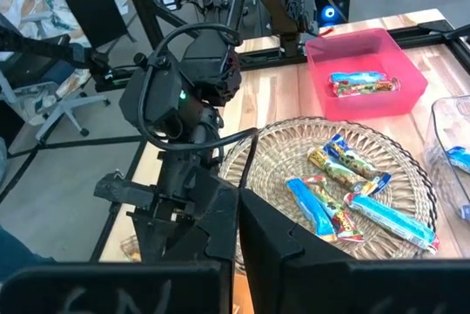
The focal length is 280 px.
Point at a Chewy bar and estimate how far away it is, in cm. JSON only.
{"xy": [337, 148], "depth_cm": 52.0}
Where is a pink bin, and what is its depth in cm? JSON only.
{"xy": [365, 51], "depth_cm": 71.9}
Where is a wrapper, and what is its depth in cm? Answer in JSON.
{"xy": [389, 218], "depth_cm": 41.0}
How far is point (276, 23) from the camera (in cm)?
70.5
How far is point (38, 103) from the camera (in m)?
2.70
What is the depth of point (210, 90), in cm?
31.7
